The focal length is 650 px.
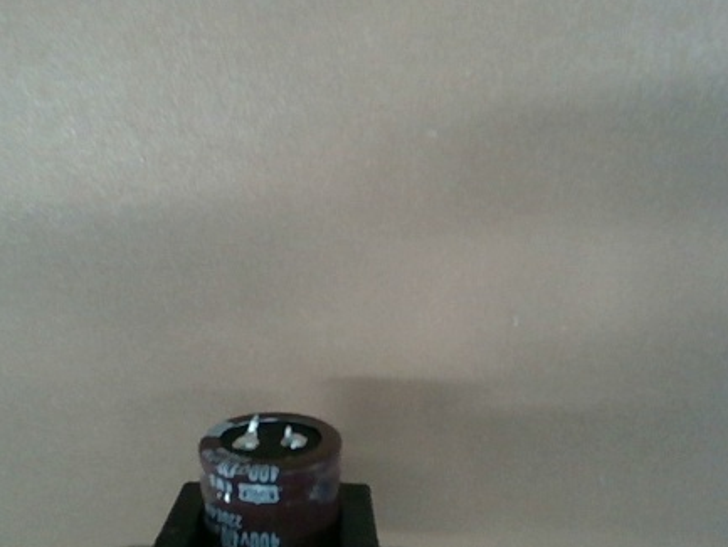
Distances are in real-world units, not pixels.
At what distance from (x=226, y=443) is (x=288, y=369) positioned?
54mm

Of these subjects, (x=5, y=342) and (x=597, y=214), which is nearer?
(x=597, y=214)

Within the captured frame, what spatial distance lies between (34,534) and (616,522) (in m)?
0.178

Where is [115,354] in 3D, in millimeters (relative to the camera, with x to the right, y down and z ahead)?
(-73, 24, 184)

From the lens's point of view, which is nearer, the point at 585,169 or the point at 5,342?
the point at 585,169

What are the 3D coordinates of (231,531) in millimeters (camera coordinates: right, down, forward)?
(-25, 49, 120)

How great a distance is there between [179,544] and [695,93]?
0.151m

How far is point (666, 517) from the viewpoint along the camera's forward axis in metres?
0.180

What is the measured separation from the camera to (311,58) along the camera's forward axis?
16.2 centimetres

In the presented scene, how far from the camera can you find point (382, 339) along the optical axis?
17.6 centimetres

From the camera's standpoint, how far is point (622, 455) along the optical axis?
17.7 cm

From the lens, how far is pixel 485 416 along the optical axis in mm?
178

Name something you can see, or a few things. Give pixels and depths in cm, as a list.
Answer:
- capacitor (263, 534): 11.9 cm

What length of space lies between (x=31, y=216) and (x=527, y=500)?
0.525 ft

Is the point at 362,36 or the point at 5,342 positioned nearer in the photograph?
the point at 362,36

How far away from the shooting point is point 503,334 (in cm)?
17.3

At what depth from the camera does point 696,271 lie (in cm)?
16.5

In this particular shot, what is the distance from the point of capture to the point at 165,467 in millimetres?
191
